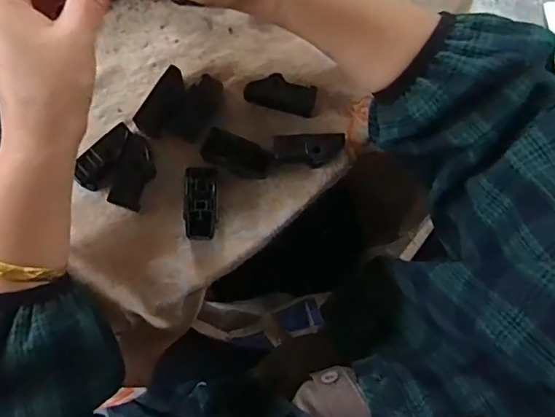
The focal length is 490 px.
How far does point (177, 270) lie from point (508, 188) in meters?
0.223

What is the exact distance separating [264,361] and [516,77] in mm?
403

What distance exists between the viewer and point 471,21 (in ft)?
1.038

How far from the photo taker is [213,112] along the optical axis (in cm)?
35.6

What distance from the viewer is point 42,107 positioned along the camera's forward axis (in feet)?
0.811

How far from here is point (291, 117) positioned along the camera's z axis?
0.361 meters

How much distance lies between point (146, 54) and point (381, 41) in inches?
6.70

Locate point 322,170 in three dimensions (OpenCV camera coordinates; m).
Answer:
(0.032, -0.027, 0.354)

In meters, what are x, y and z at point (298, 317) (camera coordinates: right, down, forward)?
(0.027, 0.135, 0.610)

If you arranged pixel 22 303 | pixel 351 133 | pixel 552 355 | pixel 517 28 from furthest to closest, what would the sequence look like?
1. pixel 351 133
2. pixel 517 28
3. pixel 22 303
4. pixel 552 355

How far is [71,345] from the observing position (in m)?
0.283

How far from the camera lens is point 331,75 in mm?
358

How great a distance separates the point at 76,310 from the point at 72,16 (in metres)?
0.163

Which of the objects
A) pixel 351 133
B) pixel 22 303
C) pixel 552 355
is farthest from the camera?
pixel 351 133

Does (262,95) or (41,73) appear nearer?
(41,73)

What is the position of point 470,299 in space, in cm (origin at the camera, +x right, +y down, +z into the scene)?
(11.9, 5.6, 30.4)

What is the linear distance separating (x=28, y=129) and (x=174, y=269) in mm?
132

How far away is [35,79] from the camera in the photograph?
0.247 meters

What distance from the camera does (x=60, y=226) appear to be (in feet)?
0.950

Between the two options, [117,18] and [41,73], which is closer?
[41,73]

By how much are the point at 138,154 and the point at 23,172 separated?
3.39 inches

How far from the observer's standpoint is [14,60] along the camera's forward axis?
248mm
